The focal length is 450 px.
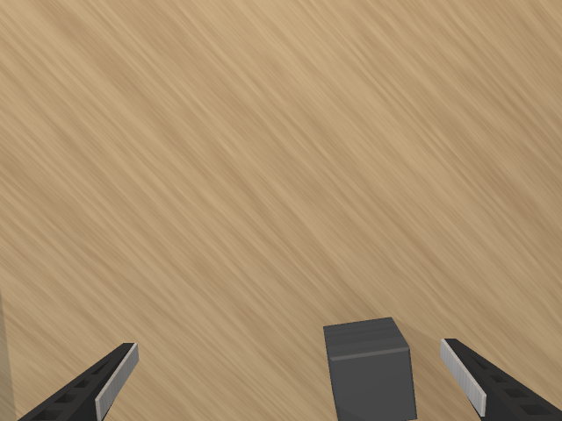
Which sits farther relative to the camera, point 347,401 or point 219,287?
point 219,287

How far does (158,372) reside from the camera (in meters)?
0.189

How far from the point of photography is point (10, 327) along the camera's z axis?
0.610 feet

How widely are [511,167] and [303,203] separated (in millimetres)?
82

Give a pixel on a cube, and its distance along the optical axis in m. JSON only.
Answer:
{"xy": [371, 371], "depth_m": 0.158}

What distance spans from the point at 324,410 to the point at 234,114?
130mm

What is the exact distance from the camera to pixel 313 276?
0.597ft

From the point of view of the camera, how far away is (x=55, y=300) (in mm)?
184

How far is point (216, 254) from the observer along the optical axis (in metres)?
0.181

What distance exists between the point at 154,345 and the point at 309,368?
6.6 centimetres

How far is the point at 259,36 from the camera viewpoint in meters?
0.167

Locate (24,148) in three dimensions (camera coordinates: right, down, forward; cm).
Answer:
(-10.0, -2.4, 17.4)

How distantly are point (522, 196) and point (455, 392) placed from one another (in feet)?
0.285

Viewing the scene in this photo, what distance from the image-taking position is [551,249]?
18.0 centimetres

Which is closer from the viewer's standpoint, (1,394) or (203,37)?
(203,37)

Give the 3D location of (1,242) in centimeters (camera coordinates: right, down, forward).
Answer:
(-11.2, 1.3, 18.0)

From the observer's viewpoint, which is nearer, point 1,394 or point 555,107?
point 555,107

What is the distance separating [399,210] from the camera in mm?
177
